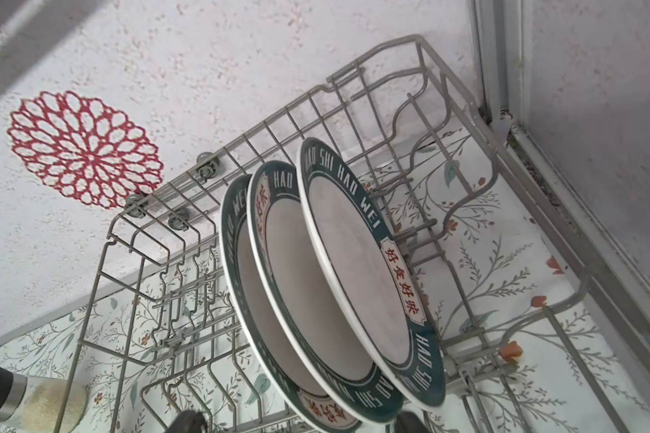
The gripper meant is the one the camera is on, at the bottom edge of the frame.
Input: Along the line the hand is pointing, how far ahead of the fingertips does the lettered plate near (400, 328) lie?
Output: 11 cm
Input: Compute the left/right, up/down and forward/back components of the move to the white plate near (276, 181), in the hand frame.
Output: left 1 cm; up 1 cm; forward 17 cm
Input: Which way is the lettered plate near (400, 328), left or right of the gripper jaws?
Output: right
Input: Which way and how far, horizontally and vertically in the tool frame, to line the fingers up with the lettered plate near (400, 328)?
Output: right 7 cm; down 6 cm
